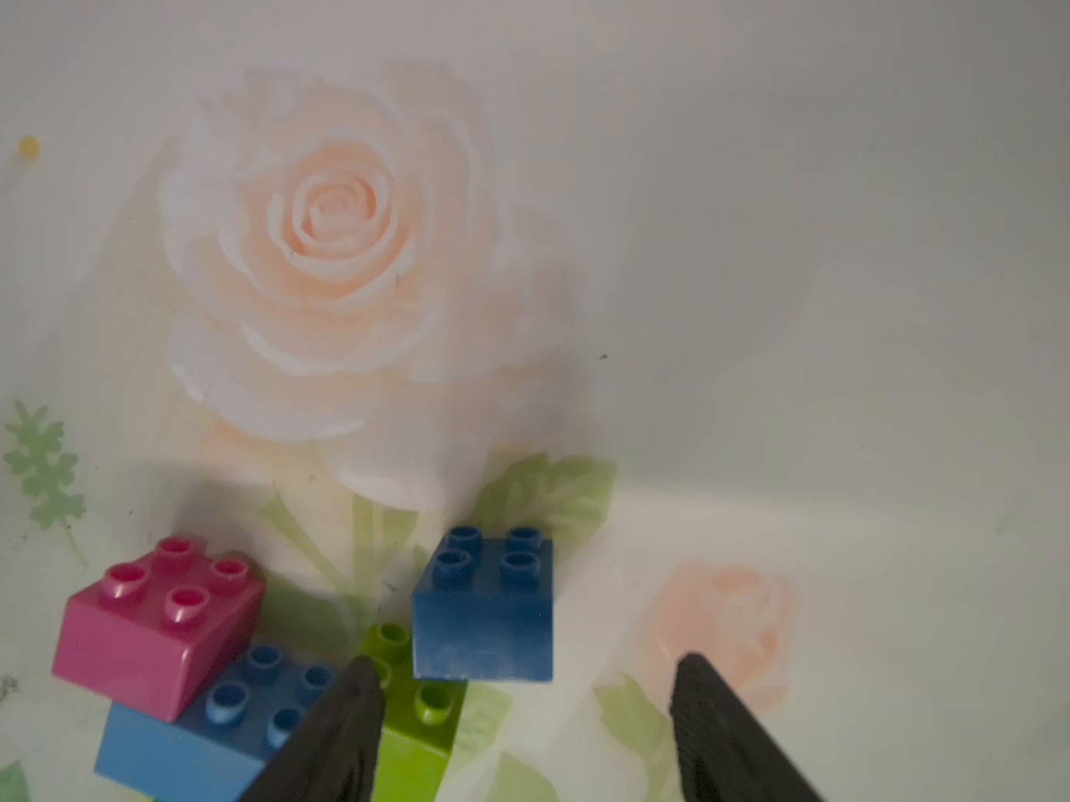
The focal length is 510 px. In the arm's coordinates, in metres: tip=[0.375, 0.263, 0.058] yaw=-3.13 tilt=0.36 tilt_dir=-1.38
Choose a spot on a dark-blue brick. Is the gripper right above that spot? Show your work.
Dark-blue brick: pixel (481, 617)
Going straight down, the gripper lands at: (535, 614)
Error right in the picture ≈ -0.012 m
Error up in the picture ≈ -0.001 m
Picture right, in the arm's axes = (cos(yaw), sin(yaw)) = (cos(-3.13), sin(-3.13)) = (-1.000, -0.012)
Picture up, in the arm's axes = (-sin(yaw), cos(yaw)) = (0.012, -1.000)
Move = error right * picture right + error up * picture up = -0.012 * (-1.000, -0.012) + (-0.001) * (0.012, -1.000) = (0.012, 0.001) m
New position = tip + move = (0.375, 0.263) + (0.012, 0.001) = (0.387, 0.264) m
Length of the move = sqrt(0.012^2 + 0.001^2) = 0.012 m
Lined up (within 0.02 m)? 0.012 < 0.02, so yes
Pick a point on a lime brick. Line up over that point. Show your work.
Lime brick: pixel (418, 728)
Going straight down, the gripper lands at: (535, 614)
Error right in the picture ≈ -0.029 m
Error up in the picture ≈ -0.035 m
Picture right, in the arm's axes = (cos(yaw), sin(yaw)) = (cos(-3.13), sin(-3.13)) = (-1.000, -0.012)
Picture up, in the arm's axes = (-sin(yaw), cos(yaw)) = (0.012, -1.000)
Move = error right * picture right + error up * picture up = -0.029 * (-1.000, -0.012) + (-0.035) * (0.012, -1.000) = (0.029, 0.035) m
New position = tip + move = (0.375, 0.263) + (0.029, 0.035) = (0.404, 0.298) m
Length of the move = sqrt(0.029^2 + 0.035^2) = 0.045 m
Lined up before the move (within 0.02 m)? 0.045 >= 0.02, so no
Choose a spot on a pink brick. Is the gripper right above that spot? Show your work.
Pink brick: pixel (156, 629)
Going straight down, the gripper lands at: (535, 614)
Error right in the picture ≈ -0.097 m
Error up in the picture ≈ -0.013 m
Picture right, in the arm's axes = (cos(yaw), sin(yaw)) = (cos(-3.13), sin(-3.13)) = (-1.000, -0.012)
Picture up, in the arm's axes = (-sin(yaw), cos(yaw)) = (0.012, -1.000)
Move = error right * picture right + error up * picture up = -0.097 * (-1.000, -0.012) + (-0.013) * (0.012, -1.000) = (0.097, 0.014) m
New position = tip + move = (0.375, 0.263) + (0.097, 0.014) = (0.472, 0.277) m
Length of the move = sqrt(0.097^2 + 0.014^2) = 0.098 m
Lined up (within 0.02 m)? 0.098 >= 0.02, so no
